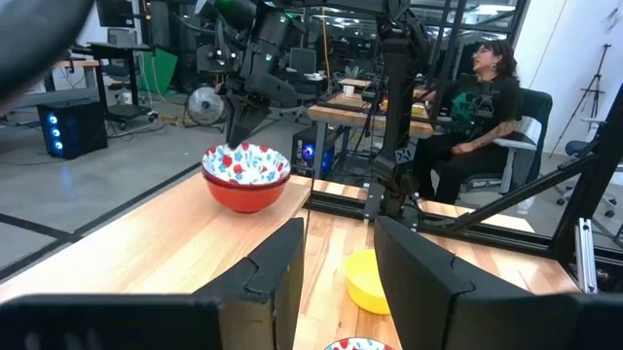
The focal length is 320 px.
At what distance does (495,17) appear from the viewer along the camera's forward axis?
4.118 metres

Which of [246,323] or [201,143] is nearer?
[246,323]

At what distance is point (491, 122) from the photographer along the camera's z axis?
6.445 feet

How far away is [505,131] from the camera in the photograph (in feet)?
6.368

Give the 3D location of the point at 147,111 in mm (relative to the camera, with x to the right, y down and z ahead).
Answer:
(-2277, -917, 4301)

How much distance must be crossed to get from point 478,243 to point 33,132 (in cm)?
444.9

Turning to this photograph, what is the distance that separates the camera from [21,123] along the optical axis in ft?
10.562

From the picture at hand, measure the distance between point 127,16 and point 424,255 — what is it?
508.7 centimetres

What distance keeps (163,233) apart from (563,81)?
5.185 metres

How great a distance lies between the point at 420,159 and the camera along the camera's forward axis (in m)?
2.333

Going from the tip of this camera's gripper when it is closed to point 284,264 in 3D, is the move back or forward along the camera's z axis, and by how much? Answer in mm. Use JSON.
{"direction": "back", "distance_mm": 39}

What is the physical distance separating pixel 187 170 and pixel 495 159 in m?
2.634

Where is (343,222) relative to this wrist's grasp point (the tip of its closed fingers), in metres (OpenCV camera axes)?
(0.060, 0.085, 0.637)

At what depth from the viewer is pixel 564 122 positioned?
4186mm

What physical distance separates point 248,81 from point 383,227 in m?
0.366

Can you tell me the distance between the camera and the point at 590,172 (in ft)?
1.946

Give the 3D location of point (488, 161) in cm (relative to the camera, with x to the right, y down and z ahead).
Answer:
(114.2, -10.6, 204.9)

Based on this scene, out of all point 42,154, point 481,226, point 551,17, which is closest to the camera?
point 481,226

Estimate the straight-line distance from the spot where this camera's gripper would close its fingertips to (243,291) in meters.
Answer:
0.056

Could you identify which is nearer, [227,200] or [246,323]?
[246,323]

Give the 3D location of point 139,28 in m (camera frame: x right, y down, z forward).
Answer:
(-2.461, -2.119, 4.423)

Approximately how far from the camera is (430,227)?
726 millimetres

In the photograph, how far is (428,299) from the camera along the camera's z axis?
0.225 feet

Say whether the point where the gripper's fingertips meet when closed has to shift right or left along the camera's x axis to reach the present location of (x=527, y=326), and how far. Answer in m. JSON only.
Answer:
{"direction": "right", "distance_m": 0.019}

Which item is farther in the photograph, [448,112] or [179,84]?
[179,84]

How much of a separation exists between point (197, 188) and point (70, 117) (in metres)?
3.271

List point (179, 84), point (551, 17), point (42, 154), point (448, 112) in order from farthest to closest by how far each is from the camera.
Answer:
point (179, 84), point (551, 17), point (42, 154), point (448, 112)
